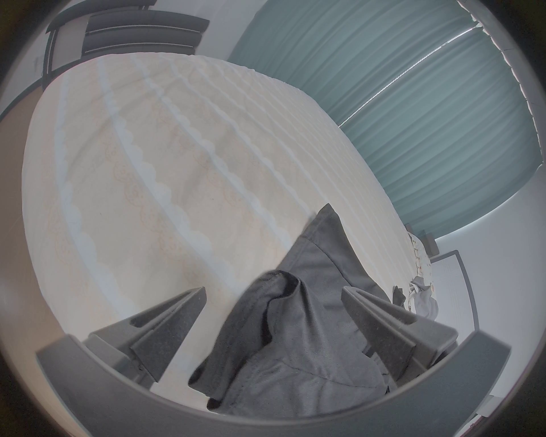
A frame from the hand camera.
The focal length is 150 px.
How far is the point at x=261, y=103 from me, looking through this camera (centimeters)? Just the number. 32.1
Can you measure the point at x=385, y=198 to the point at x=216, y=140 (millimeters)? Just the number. 1119
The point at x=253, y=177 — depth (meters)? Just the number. 0.189
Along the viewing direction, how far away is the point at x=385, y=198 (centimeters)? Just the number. 87.8
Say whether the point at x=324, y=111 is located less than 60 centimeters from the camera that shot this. nope
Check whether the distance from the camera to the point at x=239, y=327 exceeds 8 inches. nope
